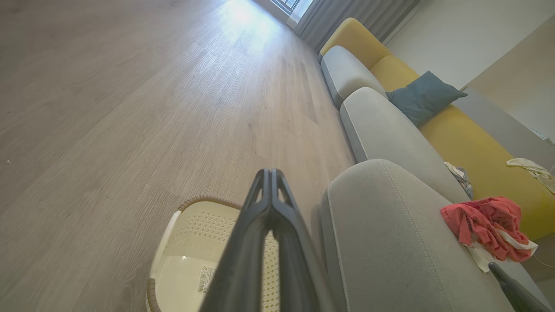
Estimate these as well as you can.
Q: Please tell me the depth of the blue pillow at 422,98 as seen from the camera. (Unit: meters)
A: 1.675
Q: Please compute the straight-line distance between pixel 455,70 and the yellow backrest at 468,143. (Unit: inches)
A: 47.3
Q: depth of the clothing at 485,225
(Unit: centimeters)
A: 49.3
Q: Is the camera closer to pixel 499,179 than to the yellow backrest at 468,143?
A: Yes
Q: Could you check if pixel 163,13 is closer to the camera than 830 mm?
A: No
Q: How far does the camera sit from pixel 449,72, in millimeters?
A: 2126
